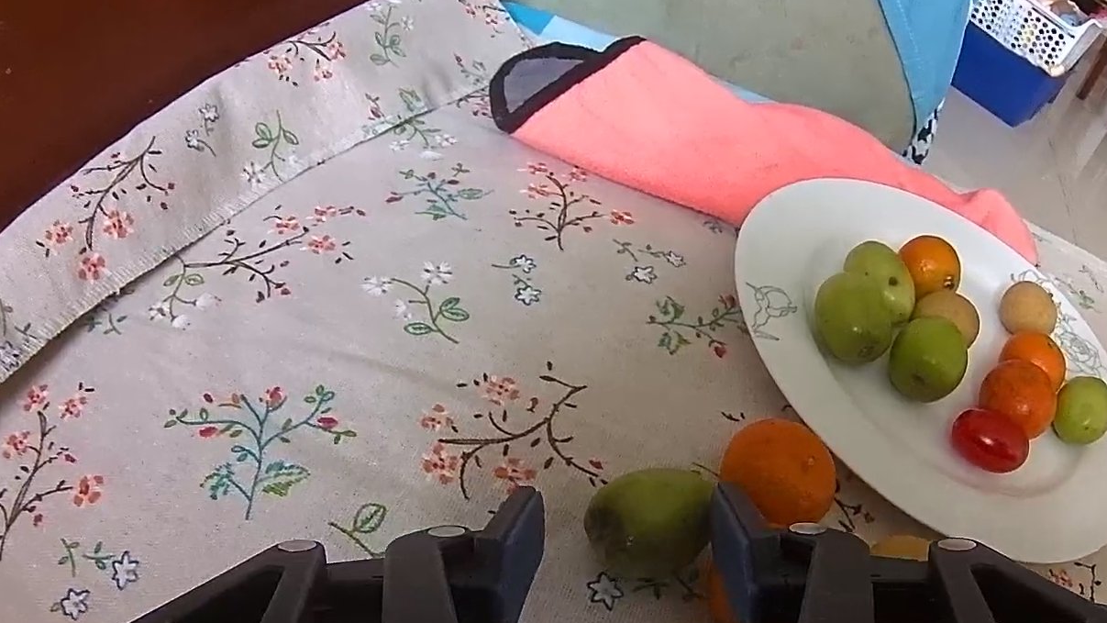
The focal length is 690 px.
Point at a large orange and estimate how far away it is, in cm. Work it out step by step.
Position in the image: (780, 472)
Edges: (737, 431), (828, 512)
Apparent span = √((828 - 737)² + (512 - 431)²) = 122 px
Physical span ≈ 3.4 cm
Depth = focal length · physical span / apparent span = 690 · 3.4 / 122 = 19.2 cm
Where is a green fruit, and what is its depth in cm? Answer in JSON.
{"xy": [649, 520], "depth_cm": 16.1}
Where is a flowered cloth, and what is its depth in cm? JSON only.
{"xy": [282, 291], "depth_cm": 20.8}
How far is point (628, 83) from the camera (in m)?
0.300
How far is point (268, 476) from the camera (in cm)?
16.3
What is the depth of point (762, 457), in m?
0.179
